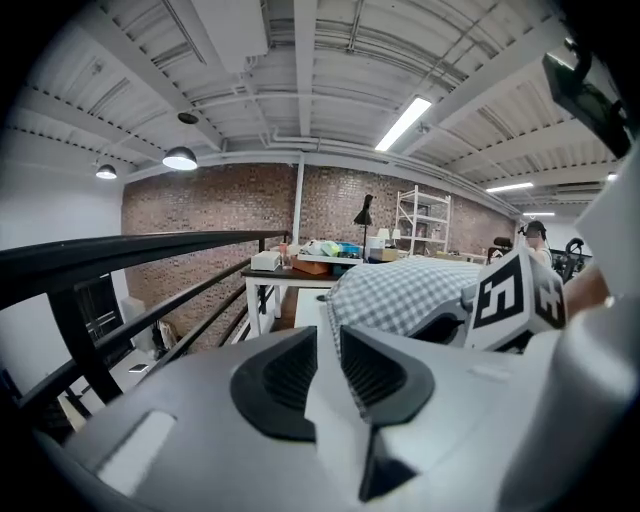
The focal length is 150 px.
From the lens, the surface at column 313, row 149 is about 8.9 feet away.
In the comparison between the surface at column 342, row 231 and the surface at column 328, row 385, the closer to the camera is the surface at column 328, row 385.
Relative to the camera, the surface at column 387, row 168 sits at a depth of 9.7 feet.
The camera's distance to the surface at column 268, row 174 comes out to 9.2 feet.
